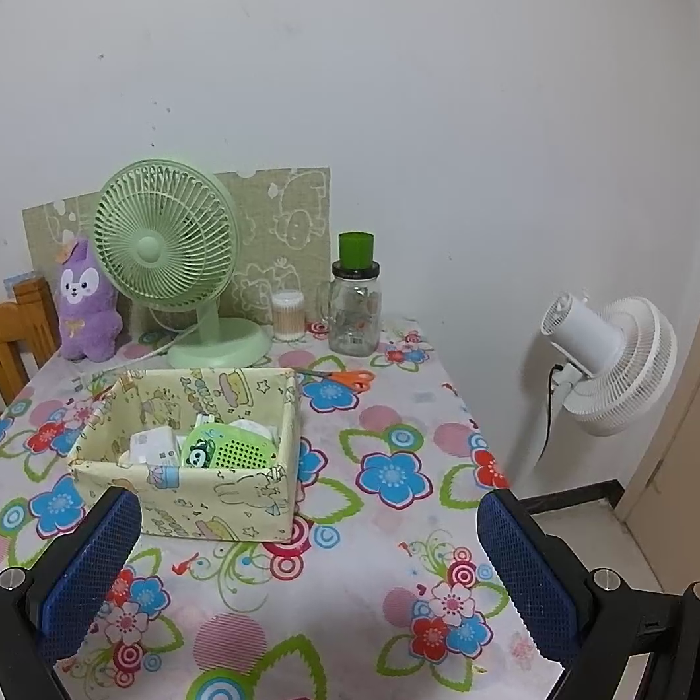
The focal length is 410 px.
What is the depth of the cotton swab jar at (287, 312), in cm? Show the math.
Real span ~ 8.7 cm
Edge pixels: (287, 290), (289, 340)
Span in the image = sqrt((289 - 287)**2 + (340 - 290)**2) = 50 px
Distance = focal length * real span / span in the image = 410 * 8.7 / 50 = 71.3 cm
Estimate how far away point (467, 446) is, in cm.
45.6
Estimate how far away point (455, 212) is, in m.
0.67
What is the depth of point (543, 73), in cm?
50.6
